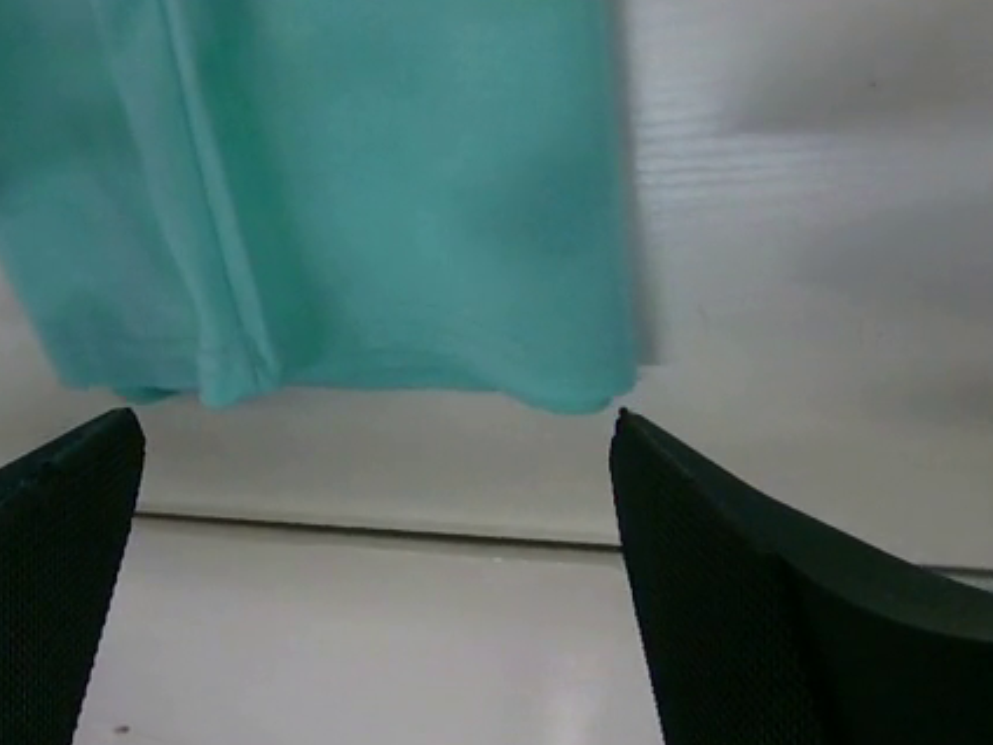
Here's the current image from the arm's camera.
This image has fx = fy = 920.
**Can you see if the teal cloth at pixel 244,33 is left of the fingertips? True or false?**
True.

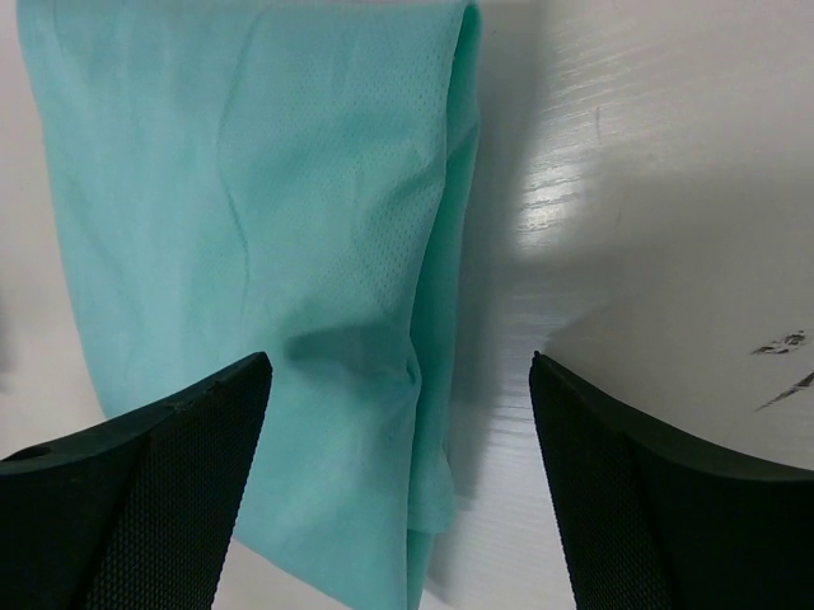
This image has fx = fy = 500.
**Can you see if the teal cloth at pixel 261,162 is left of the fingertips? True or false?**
True.

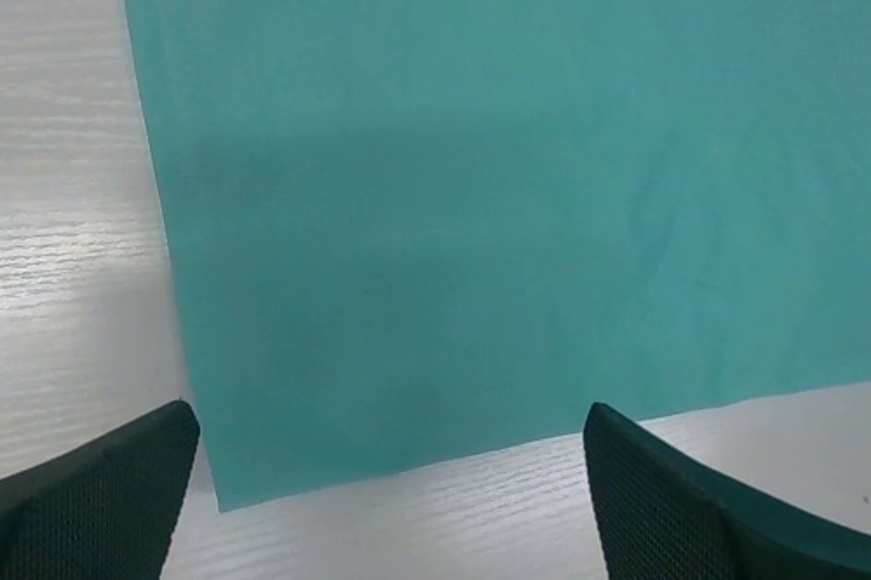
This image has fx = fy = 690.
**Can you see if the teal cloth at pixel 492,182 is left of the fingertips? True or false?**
False.

